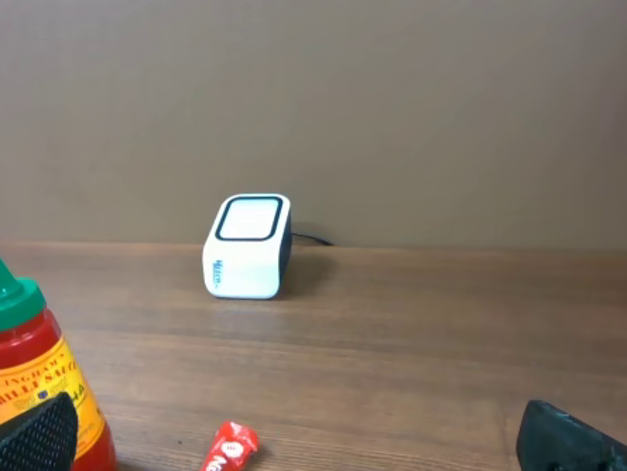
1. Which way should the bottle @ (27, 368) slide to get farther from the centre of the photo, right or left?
left
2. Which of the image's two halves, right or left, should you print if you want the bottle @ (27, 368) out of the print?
right
